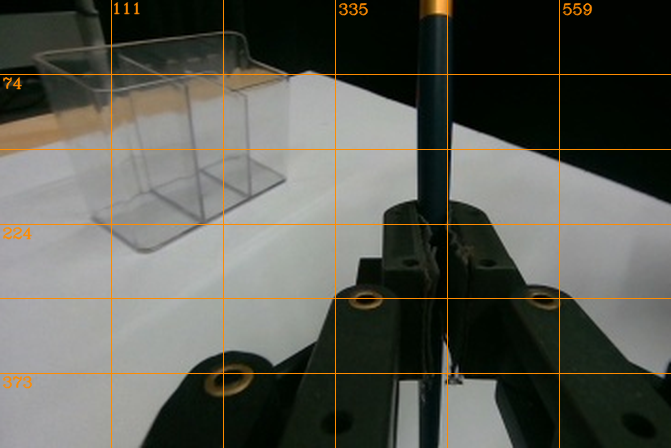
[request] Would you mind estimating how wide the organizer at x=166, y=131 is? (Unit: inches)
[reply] 5.3
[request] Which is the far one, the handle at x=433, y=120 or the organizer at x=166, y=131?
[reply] organizer
